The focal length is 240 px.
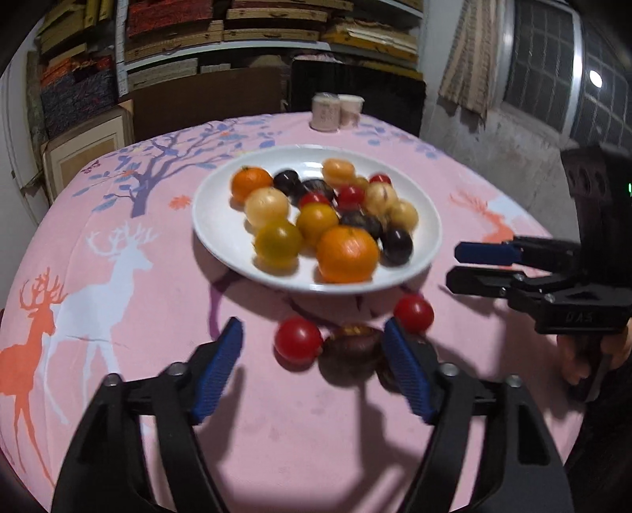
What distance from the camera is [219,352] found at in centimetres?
8.3

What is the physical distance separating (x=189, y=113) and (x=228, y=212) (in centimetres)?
118.1

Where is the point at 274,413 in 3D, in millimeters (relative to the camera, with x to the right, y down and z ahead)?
(-23, 93, 125)

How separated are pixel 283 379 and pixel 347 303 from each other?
0.08 m

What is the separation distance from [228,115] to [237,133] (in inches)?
33.71

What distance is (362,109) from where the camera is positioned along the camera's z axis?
4.185 ft

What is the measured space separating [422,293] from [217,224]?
203mm

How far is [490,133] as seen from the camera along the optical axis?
3.499ft

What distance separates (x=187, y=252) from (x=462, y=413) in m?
0.24

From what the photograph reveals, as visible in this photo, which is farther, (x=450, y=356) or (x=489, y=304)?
(x=489, y=304)

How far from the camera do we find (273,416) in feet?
0.41

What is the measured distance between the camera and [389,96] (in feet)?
4.17

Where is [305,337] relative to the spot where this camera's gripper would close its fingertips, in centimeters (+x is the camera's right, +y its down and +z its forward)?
(-0.4, 1.2, 1.1)

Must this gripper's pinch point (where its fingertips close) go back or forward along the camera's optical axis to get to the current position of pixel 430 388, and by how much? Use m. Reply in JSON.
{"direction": "back", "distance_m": 0.065}

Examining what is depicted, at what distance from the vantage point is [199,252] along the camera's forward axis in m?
0.21

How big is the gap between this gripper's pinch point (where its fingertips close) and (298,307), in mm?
52

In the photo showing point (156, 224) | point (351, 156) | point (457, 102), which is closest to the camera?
point (156, 224)

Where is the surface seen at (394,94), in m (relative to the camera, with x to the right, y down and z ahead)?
(0.537, -1.090, 1.266)

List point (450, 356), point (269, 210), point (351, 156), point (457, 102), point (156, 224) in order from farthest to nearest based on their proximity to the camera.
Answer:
point (457, 102)
point (351, 156)
point (156, 224)
point (269, 210)
point (450, 356)

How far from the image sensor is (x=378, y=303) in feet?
0.63

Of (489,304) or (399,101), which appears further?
(399,101)

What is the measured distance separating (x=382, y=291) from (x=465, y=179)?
1.191 feet

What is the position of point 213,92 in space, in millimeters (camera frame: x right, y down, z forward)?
(-520, -887, 979)

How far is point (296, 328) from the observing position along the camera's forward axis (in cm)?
14.5

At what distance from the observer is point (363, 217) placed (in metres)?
0.22

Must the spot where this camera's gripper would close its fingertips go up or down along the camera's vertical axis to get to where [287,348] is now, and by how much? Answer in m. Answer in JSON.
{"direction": "down", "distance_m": 0.019}

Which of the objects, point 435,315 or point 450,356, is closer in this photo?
point 450,356
